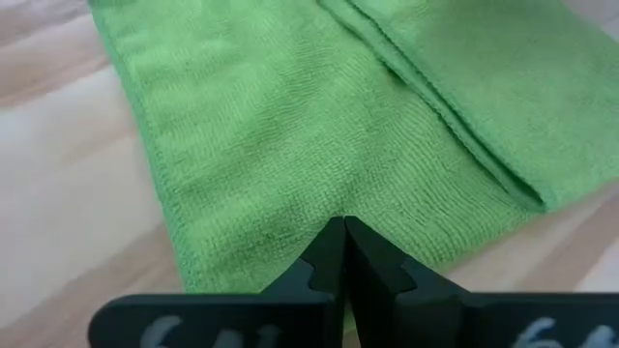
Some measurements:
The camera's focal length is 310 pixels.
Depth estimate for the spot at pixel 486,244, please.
4.1 inches
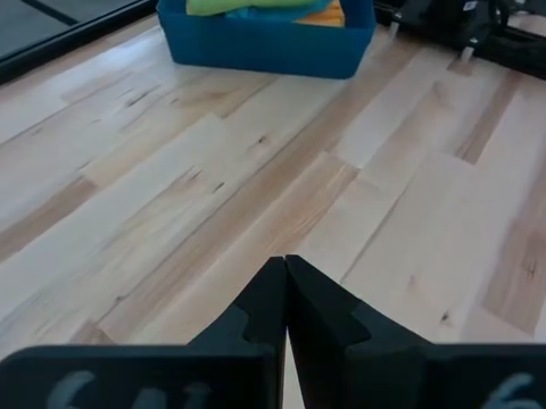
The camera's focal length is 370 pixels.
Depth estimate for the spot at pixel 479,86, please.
18.8 inches
